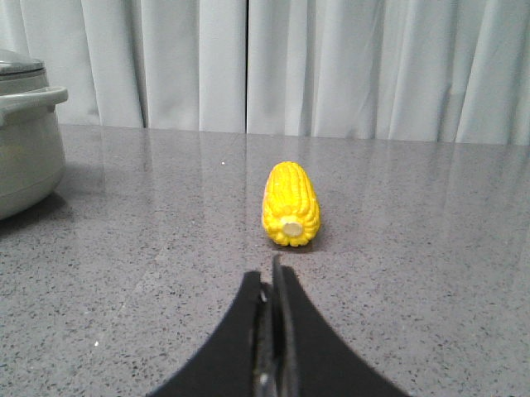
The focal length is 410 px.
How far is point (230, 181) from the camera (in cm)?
51.9
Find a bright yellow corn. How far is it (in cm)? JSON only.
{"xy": [291, 210], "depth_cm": 34.1}
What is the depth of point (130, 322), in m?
0.262
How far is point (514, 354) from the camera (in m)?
0.244
